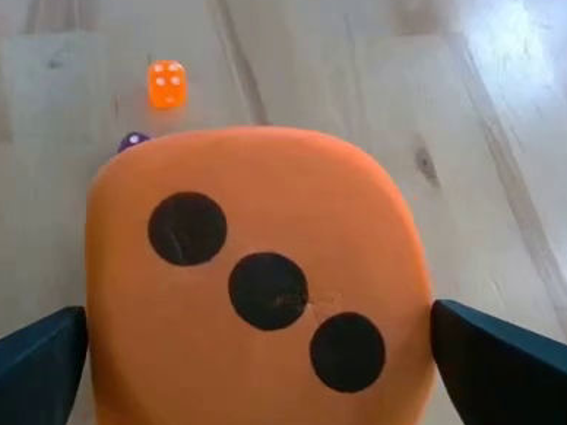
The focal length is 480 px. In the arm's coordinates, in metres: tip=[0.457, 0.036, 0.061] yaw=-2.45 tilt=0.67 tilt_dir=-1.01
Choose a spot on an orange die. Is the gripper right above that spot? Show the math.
Orange die: pixel (259, 297)
Going straight down, the gripper lands at: (270, 329)
Error right in the image ≈ -0.003 m
Error up in the image ≈ 0.005 m
Image right, in the arm's axes = (cos(yaw), sin(yaw)) = (cos(-2.45), sin(-2.45)) = (-0.770, -0.638)
Image up, in the arm's axes = (-sin(yaw), cos(yaw)) = (0.638, -0.770)
Move = error right × image right + error up × image up = -0.003 × (-0.770, -0.638) + 0.005 × (0.638, -0.770) = (0.005, -0.002) m
Target = tip + move = (0.457, 0.036) + (0.005, -0.002) = (0.462, 0.034) m
Distance to move = √(0.005² + (-0.002)²) = 0.005 m
Lined up (within 0.02 m)? 0.005 < 0.02, so yes
